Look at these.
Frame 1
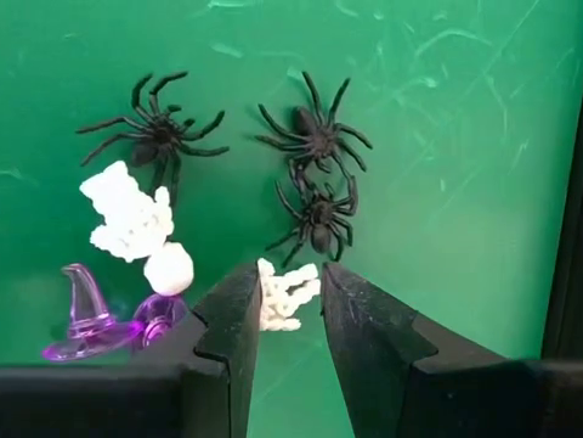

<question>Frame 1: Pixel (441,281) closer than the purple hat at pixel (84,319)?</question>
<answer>No</answer>
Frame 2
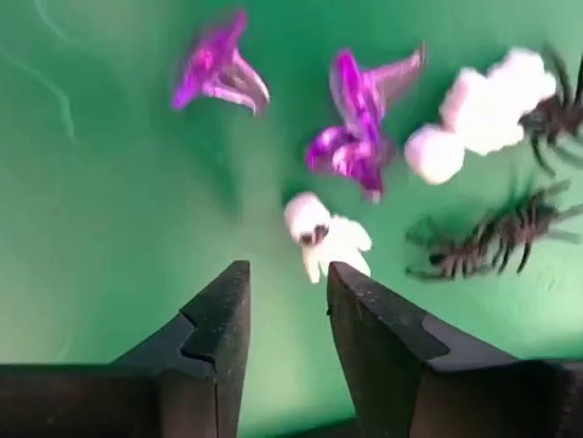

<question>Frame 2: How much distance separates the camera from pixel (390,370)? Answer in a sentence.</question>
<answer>Pixel (390,370) sits about 7.1 cm away.</answer>
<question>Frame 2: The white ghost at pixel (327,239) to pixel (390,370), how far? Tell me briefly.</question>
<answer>Best guess: 5.0 cm.</answer>
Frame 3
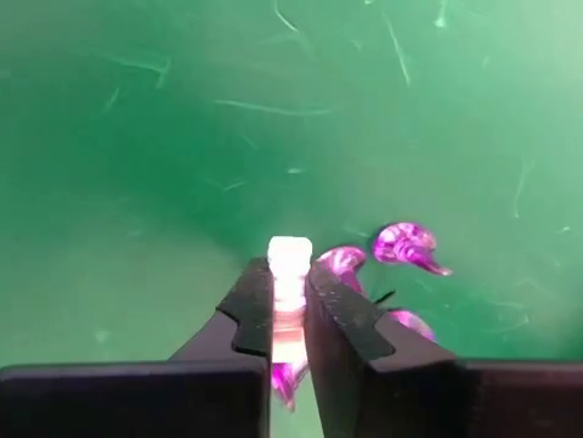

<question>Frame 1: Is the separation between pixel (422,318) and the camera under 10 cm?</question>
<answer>Yes</answer>
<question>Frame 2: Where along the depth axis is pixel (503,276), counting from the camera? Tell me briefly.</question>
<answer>Approximately 15.4 cm.</answer>
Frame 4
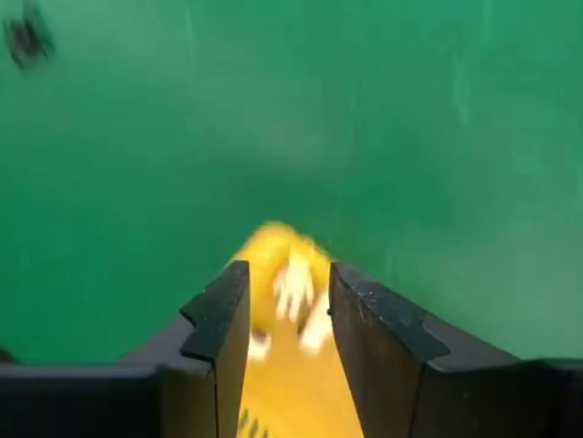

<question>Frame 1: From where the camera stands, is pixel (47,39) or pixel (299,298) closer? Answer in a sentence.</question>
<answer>Pixel (47,39) is closer to the camera.</answer>
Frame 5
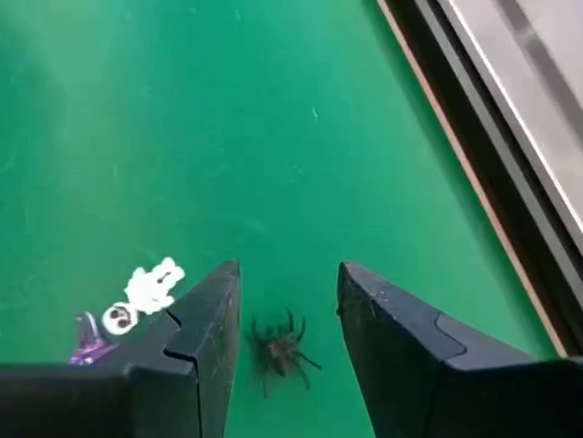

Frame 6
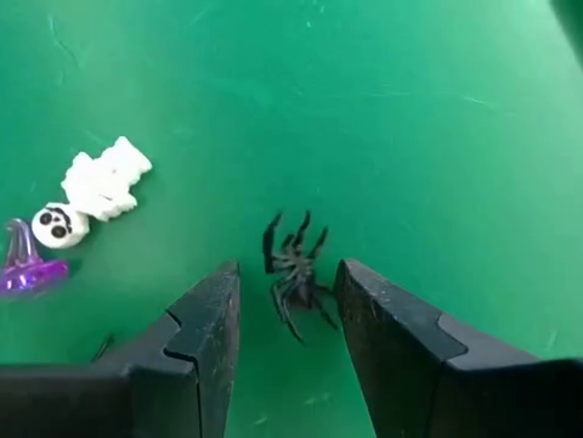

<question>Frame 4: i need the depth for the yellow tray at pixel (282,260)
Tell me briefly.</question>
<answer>18.5 cm or so.</answer>
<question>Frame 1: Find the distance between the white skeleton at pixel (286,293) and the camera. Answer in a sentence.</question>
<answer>It's 11.4 cm away.</answer>
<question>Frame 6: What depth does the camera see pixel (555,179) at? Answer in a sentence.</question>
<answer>I'd estimate 12.0 cm.</answer>
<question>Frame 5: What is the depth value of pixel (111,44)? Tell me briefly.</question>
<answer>About 19.7 cm.</answer>
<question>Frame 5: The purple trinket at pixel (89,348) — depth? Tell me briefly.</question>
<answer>15.1 cm, roughly.</answer>
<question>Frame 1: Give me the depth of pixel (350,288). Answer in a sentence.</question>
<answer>I'd say 8.8 cm.</answer>
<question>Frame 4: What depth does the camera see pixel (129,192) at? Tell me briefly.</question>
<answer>Looks like 20.4 cm.</answer>
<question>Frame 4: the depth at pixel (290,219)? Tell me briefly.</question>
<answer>Roughly 19.2 cm.</answer>
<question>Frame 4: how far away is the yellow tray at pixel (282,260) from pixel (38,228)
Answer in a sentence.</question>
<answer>That's roughly 14.7 cm.</answer>
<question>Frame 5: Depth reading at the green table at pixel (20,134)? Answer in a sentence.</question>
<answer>That's 17.4 cm.</answer>
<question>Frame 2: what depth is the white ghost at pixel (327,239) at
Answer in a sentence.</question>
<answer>It's about 11.6 cm away.</answer>
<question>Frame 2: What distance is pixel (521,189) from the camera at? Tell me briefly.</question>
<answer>Roughly 12.7 cm.</answer>
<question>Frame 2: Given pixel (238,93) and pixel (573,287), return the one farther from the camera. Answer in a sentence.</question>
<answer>Pixel (573,287) is further away.</answer>
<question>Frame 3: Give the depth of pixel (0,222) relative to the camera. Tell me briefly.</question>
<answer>9.9 cm, roughly.</answer>
